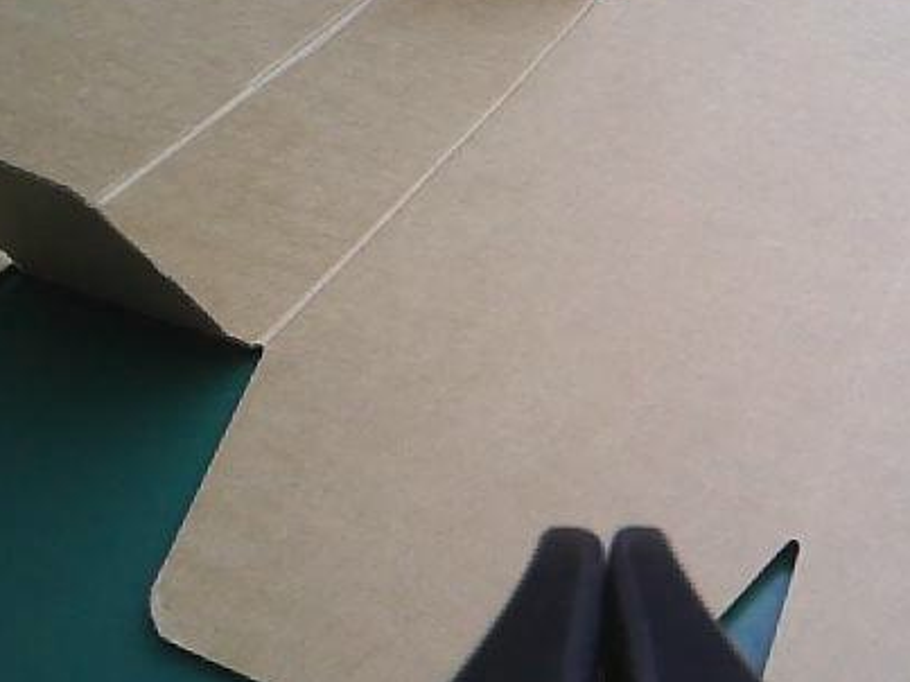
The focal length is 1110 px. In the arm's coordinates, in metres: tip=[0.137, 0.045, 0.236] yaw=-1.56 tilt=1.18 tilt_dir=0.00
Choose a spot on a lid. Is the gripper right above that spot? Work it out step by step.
Lid: at (775, 276)
Going straight down, the gripper lands: below the picture
Offset right in the picture ≈ 0.071 m
Offset up in the picture ≈ 0.235 m
Picture right, in the arm's axes = (cos(yaw), sin(yaw)) = (cos(-1.56), sin(-1.56)) = (0.011, -1.000)
Picture up, in the arm's axes = (-sin(yaw), cos(yaw)) = (1.000, 0.011)
Move = offset right × picture right + offset up × picture up = 0.071 × (0.011, -1.000) + 0.235 × (1.000, 0.011) = (0.236, -0.068) m
New position = tip + move = (0.137, 0.045) + (0.236, -0.068) = (0.373, -0.023) m
Distance to move = √(0.236² + (-0.068)²) = 0.246 m
Lined up (within 0.02 m)? 0.246 ≥ 0.02, so no
